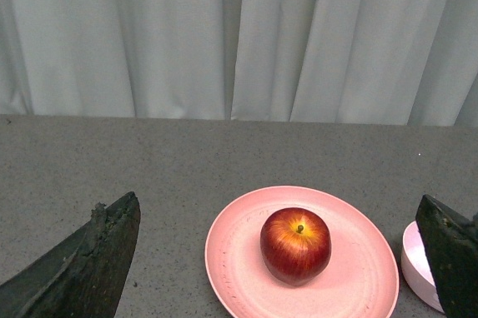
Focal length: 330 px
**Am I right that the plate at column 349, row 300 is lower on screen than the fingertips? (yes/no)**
Yes

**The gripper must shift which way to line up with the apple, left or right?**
Right

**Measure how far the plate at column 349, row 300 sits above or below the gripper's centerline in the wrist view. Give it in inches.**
10.6 inches down

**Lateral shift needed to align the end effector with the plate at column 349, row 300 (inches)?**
4.2 inches to the right

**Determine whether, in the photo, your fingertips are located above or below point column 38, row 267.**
Above

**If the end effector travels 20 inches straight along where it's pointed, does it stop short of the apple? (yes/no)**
No

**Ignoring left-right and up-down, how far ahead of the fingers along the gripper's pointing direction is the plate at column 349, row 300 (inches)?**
6.0 inches

